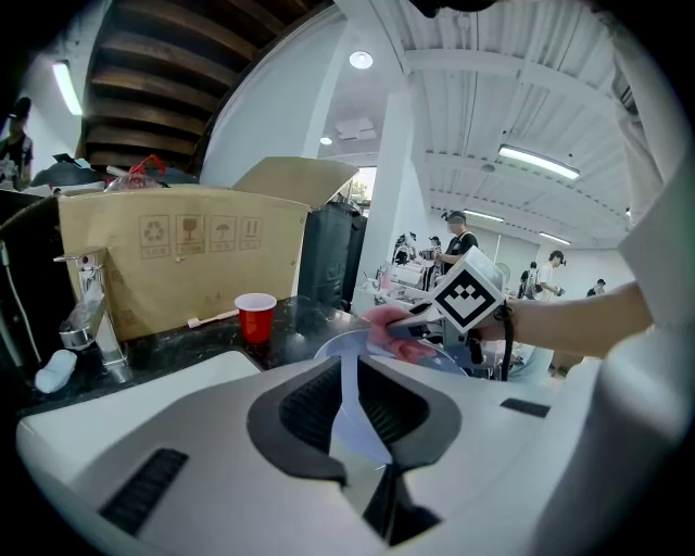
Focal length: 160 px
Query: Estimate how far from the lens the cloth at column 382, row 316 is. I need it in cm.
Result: approx. 29.2 centimeters
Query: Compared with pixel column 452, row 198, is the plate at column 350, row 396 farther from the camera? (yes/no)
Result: no
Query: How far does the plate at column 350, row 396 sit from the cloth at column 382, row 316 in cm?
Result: approx. 14.6 centimeters
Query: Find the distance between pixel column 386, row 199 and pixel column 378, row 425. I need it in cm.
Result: approx. 146.6 centimeters
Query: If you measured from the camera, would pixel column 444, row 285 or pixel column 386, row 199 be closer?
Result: pixel column 444, row 285
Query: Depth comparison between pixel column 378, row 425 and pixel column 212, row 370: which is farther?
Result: pixel column 212, row 370
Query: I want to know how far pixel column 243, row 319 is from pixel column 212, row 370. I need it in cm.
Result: approx. 10.0 centimeters
